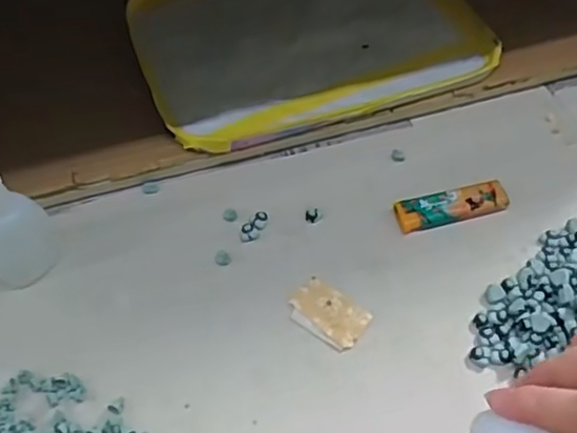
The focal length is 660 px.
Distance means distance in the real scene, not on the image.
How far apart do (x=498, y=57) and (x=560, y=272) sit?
0.637 feet

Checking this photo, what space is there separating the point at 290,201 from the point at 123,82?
236 mm

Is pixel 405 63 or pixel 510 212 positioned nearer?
pixel 510 212

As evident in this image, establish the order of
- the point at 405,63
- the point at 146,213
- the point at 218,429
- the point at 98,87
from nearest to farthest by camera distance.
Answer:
1. the point at 218,429
2. the point at 146,213
3. the point at 405,63
4. the point at 98,87

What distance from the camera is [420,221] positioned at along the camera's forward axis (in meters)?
0.457

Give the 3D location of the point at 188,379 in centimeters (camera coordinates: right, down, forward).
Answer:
(-6.0, 9.9, 40.0)

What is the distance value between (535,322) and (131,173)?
0.283 metres

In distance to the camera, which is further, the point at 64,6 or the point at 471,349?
the point at 64,6

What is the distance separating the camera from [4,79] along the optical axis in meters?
0.543

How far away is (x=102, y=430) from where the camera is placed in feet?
1.223

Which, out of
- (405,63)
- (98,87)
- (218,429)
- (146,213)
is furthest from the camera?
(98,87)

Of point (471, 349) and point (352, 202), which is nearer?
point (471, 349)

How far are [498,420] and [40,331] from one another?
0.278 metres

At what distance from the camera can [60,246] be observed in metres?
0.442

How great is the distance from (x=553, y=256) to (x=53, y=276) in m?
0.330

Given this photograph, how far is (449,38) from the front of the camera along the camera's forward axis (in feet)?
1.806

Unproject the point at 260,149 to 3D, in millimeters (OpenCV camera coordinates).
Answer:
(-21, -49, 487)

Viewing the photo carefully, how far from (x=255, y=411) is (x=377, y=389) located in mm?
73

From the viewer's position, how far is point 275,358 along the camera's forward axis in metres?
0.408

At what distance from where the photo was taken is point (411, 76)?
52.5cm

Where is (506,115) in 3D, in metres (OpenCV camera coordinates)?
(0.171, -0.080, 0.523)

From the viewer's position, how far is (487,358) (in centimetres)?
40.5

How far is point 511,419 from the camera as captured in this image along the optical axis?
262mm
